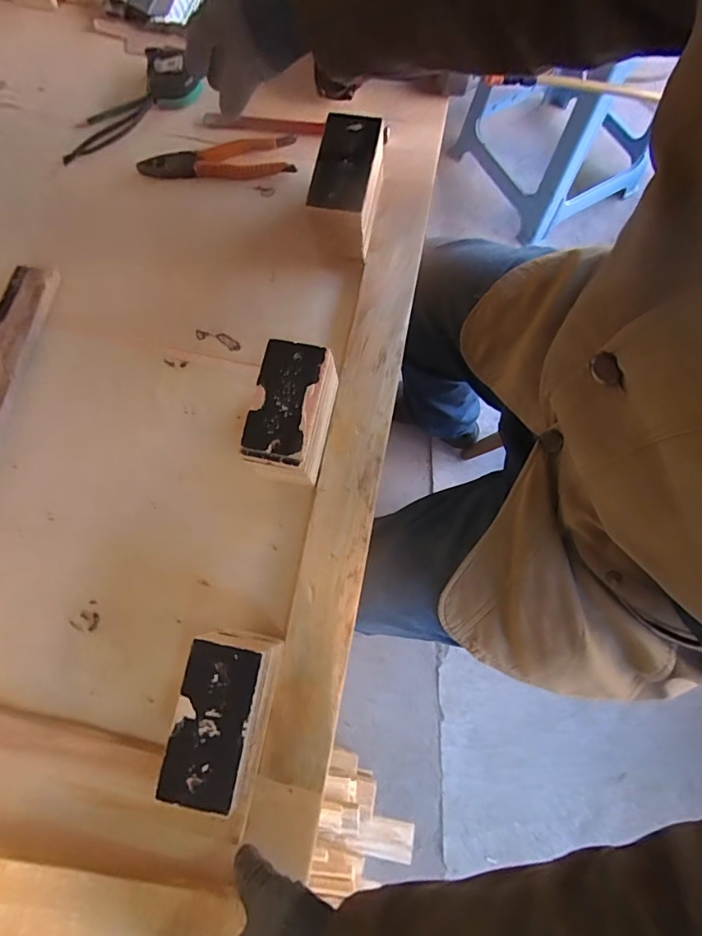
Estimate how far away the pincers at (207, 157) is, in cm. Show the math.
Edge pixels: (139, 172), (292, 164)
Physical size ≈ 18.7 cm
Apparent size = √((292 - 139)² + (172 - 164)²) = 153 px
Focal length ≈ 460 px
Depth = focal length · physical size / apparent size = 460 · 18.7 / 153 = 56.2 cm
